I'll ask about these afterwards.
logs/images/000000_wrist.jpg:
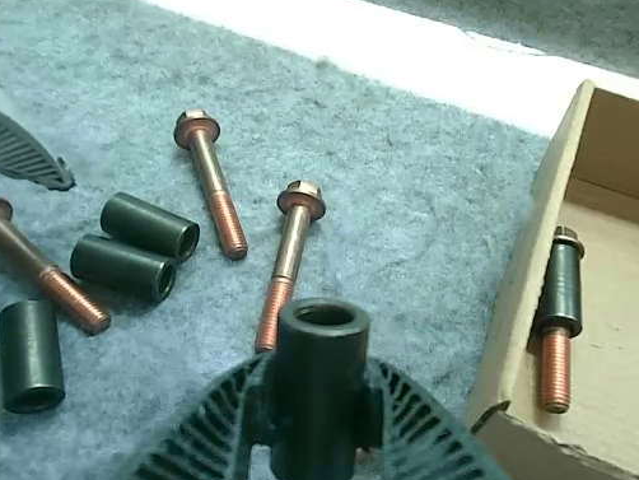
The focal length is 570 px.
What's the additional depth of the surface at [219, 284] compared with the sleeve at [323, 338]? 11.4 cm.
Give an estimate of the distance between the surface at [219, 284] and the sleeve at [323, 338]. 12.1 cm.
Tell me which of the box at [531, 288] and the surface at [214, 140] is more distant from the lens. The surface at [214, 140].
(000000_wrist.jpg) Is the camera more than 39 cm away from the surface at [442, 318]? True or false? False.
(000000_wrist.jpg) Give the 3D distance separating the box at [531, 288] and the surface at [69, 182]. 16.6 cm.
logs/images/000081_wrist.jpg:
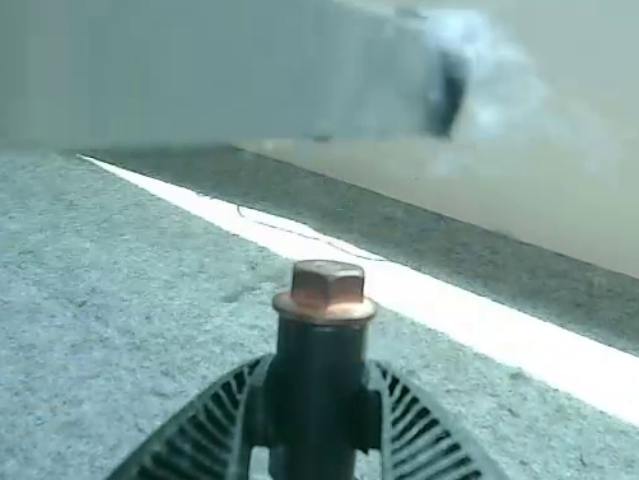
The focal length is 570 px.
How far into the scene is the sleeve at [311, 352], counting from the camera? 11.1 cm.
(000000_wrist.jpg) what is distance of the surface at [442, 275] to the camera 23.4 cm.
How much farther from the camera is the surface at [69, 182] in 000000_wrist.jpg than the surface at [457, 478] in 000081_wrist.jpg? 13.0 cm.
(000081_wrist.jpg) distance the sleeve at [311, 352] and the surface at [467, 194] 42.8 cm.
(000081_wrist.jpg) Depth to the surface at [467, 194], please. 51.2 cm.
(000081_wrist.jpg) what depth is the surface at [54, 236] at 46.3 cm.
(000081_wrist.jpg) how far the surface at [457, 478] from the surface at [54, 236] 44.2 cm.
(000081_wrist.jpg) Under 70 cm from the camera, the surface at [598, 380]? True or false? True.
